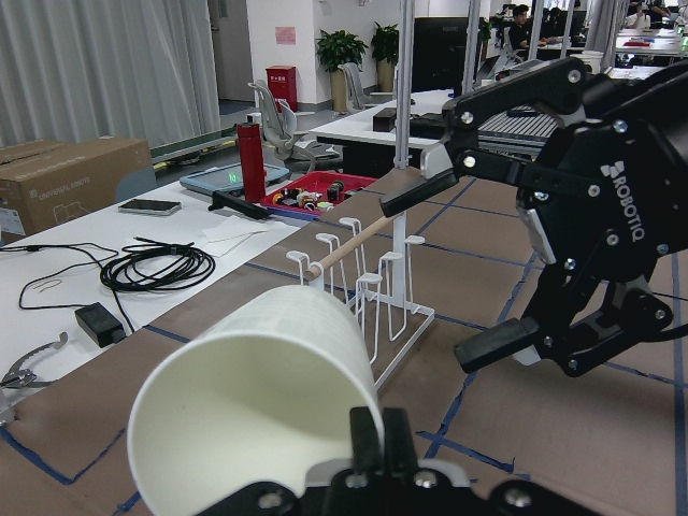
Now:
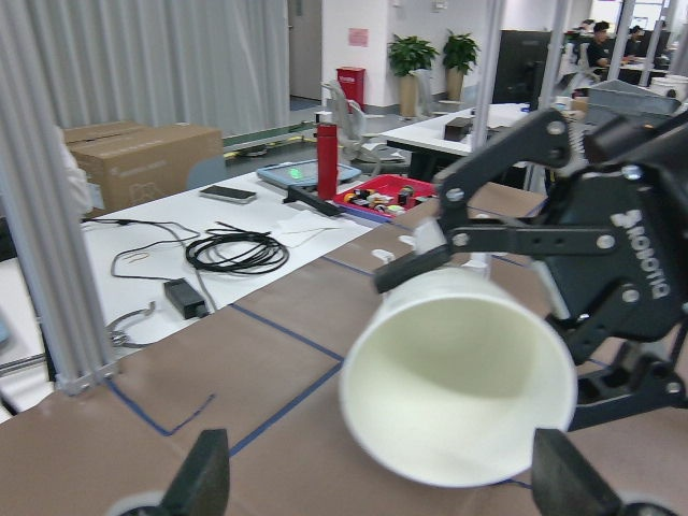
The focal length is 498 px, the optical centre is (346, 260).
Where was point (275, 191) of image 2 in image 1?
[200, 199]
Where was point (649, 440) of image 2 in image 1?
[582, 418]
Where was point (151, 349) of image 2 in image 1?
[53, 388]
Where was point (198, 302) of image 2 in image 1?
[114, 327]
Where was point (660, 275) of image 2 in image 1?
moved
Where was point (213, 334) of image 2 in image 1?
[124, 361]
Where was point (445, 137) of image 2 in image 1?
[374, 128]
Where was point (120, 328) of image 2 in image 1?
[27, 366]
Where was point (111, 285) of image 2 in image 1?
[18, 319]
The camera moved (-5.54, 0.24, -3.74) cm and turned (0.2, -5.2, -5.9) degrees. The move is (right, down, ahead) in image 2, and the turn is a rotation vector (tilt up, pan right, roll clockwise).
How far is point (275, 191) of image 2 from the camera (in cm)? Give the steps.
Same point in image 1: (200, 199)
Lens distortion: small
With the camera's turn undone = (200, 199) rotated by (-0.2, 5.2, 5.9) degrees = (255, 190)
Shift in x = 255 - 275 = -20 px
Pixels from centre = 255 - 346 = -91 px
Depth = (focal length · move right - pixels from centre · move ahead) / shift = (498 · (-5.54) - (-91) · (-3.74)) / (-20) = (-2758.92 - 340.34) / (-20) = -3099.26 / (-20) = 155.0 cm
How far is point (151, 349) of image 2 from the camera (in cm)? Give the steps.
Same point in image 1: (53, 388)
Lens distortion: small
With the camera's turn undone = (53, 388) rotated by (-0.2, 5.2, 5.9) degrees = (100, 357)
Shift in x = 100 - 151 = -51 px
Pixels from centre = 100 - 346 = -246 px
Depth = (focal length · move right - pixels from centre · move ahead) / shift = (498 · (-5.54) - (-246) · (-3.74)) / (-51) = (-2758.92 - 920.04) / (-51) = -3678.96 / (-51) = 72.1 cm
